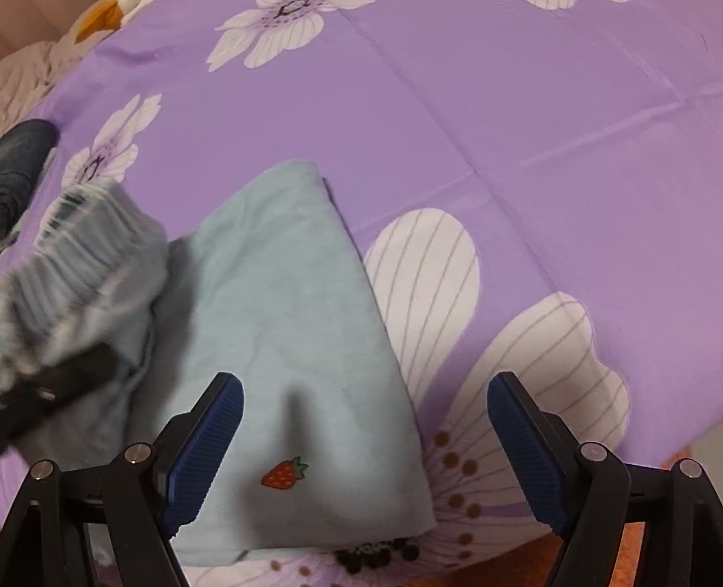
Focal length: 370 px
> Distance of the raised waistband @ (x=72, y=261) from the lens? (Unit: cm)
Approximately 13.7 cm
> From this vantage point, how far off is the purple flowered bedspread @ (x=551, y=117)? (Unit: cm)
Approximately 17.8 cm
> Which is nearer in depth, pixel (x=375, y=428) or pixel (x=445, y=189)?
Pixel (x=375, y=428)
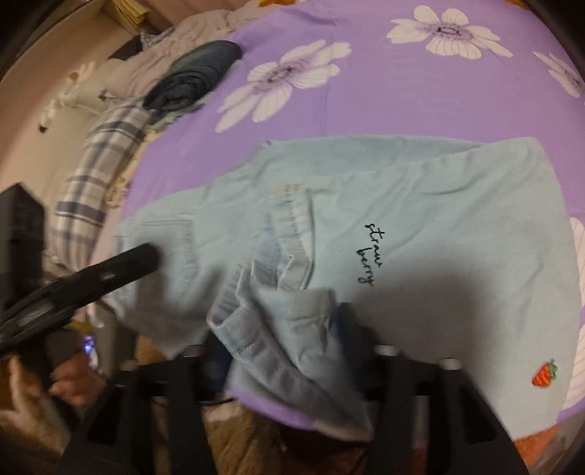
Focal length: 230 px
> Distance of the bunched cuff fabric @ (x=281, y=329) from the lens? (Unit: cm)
Approximately 12.3 cm
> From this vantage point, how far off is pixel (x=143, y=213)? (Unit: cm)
Approximately 24.4 cm
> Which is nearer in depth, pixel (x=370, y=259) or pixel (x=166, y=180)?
Pixel (x=370, y=259)
